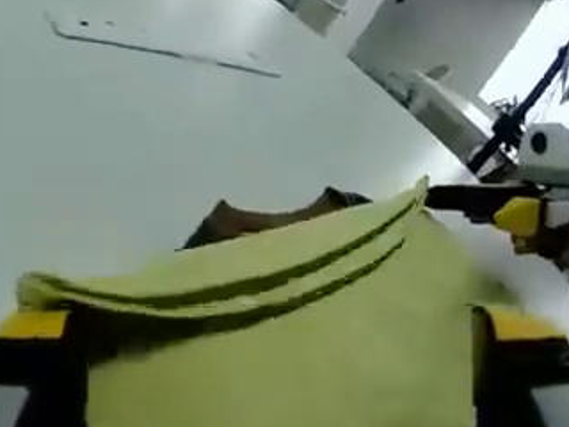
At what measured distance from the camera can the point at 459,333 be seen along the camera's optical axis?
252 mm

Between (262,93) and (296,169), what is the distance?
0.128 m

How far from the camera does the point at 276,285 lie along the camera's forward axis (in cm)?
18.8

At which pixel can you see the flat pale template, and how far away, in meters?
(164, 43), 0.338 meters

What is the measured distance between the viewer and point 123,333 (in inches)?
5.13

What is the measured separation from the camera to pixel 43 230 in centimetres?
13.9

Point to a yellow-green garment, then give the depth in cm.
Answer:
(294, 394), 15.2 cm

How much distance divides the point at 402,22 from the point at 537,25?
1.932 m

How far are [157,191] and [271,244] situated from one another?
6.9cm

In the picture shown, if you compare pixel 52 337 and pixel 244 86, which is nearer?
pixel 52 337

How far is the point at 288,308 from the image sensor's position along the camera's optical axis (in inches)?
7.40

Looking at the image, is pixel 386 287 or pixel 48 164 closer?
pixel 48 164

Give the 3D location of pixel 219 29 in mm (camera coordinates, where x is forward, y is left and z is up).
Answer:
(471, 91, 254)

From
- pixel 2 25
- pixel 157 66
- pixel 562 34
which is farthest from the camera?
pixel 562 34

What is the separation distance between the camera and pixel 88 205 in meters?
0.164

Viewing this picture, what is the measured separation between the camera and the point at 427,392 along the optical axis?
7.59 inches

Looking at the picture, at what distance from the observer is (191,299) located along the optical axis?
0.490 ft

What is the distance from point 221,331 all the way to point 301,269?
0.061 metres

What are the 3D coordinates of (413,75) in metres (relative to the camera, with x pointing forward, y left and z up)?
(2.187, -0.839, 0.861)
